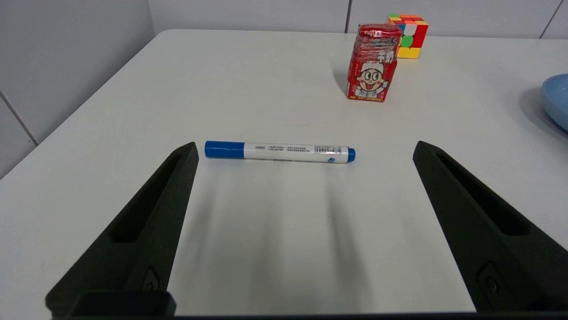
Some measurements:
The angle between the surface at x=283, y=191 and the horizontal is 0°.
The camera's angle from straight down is 49°.
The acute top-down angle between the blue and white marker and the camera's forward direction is 88°.
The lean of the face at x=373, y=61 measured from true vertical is 6°.
